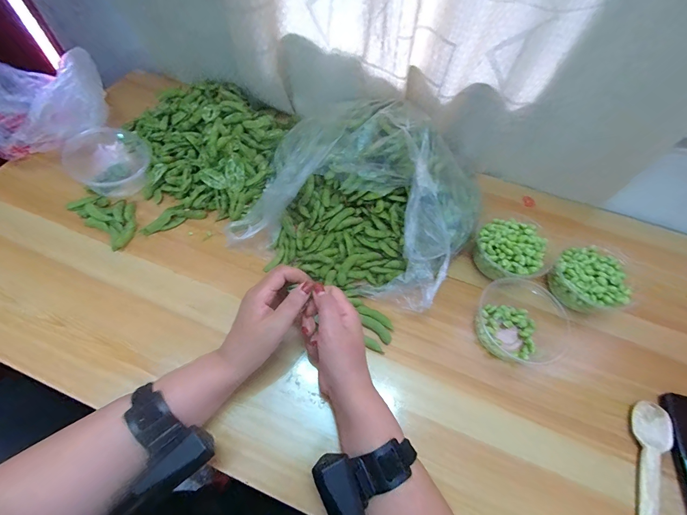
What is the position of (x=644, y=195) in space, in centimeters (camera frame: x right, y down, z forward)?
(51.0, -10.6, 54.4)

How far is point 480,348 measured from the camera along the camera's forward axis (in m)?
0.459

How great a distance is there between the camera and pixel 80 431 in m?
0.306

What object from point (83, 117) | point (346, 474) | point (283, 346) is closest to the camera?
point (346, 474)

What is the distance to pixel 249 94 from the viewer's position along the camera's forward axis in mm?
618

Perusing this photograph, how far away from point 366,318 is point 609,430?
33.7 cm

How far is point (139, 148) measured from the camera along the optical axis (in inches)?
22.49

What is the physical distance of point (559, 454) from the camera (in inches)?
15.50

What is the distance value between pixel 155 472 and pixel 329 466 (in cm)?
16.0

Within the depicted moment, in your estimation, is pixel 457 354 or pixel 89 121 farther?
pixel 89 121

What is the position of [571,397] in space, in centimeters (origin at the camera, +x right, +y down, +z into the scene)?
(30.6, 18.8, 43.1)

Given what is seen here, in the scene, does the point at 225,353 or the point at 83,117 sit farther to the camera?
the point at 83,117

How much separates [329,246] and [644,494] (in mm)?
490

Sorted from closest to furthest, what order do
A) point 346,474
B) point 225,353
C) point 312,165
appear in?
point 346,474
point 225,353
point 312,165

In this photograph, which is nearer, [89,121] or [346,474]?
[346,474]

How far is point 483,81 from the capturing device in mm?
507

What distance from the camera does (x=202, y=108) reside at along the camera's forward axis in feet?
1.872

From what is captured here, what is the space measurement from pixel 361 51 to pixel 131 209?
1.491 ft

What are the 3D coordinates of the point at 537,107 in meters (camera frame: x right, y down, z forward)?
(0.305, -0.236, 0.506)

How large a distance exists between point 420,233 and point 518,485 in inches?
12.81

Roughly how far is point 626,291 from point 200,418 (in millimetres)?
568

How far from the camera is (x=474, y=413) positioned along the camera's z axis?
419mm

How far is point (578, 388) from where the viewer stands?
437 millimetres
